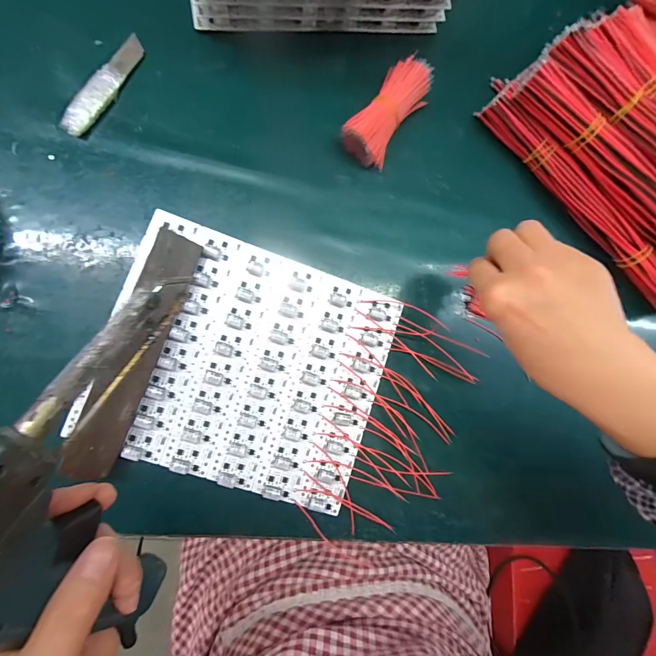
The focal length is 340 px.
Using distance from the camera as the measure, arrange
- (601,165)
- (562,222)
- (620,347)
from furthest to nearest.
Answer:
(562,222) > (601,165) > (620,347)

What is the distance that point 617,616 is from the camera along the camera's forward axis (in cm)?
50.5

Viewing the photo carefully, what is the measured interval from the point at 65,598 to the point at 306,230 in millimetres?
292

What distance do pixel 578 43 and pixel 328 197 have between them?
0.839ft

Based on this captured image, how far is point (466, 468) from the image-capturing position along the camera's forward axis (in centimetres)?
33.2

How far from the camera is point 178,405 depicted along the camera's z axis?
0.958 feet

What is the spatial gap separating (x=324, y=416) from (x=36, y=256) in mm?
276

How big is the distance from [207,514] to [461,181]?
394mm

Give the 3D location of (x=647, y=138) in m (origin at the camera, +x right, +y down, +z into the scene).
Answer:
(0.284, -0.168, 0.305)

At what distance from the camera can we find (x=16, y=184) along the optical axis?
28.5 cm

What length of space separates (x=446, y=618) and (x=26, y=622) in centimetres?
32.7

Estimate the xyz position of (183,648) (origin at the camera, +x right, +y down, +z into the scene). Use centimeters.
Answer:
(-16.2, 35.8, 38.3)

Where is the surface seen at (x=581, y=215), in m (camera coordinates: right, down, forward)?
(0.262, -0.116, 0.355)

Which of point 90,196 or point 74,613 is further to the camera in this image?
point 90,196

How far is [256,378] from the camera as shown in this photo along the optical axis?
0.303 meters

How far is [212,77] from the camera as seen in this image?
321mm

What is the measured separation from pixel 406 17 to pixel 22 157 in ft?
1.219

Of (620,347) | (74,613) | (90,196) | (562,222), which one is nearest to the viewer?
(74,613)

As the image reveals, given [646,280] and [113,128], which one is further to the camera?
[646,280]

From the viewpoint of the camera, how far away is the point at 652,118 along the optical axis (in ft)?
0.998

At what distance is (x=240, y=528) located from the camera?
11.29 inches

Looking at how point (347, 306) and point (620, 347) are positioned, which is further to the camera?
point (347, 306)

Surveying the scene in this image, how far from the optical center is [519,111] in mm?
333
